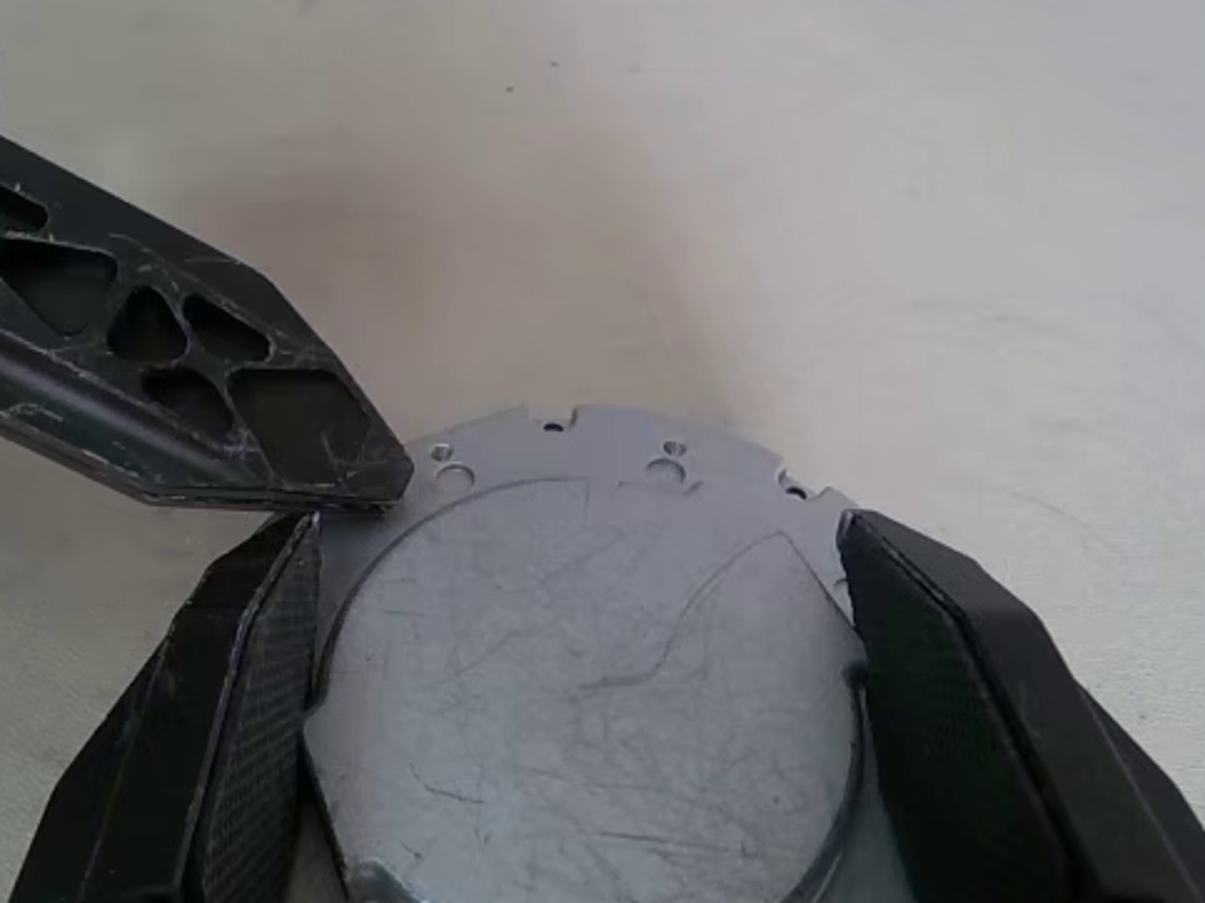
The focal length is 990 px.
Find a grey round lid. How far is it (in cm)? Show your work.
Location: (587, 732)
Edges: (320, 702), (854, 702)
Size in the image = 854 − 320 = 534 px
True size ≈ 5.0 cm
Depth = focal length × true size ÷ size in the image = 990 × 5.0 ÷ 534 = 9.3 cm
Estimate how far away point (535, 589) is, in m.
0.099
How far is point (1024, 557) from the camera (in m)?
0.156
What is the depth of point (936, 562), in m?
0.091
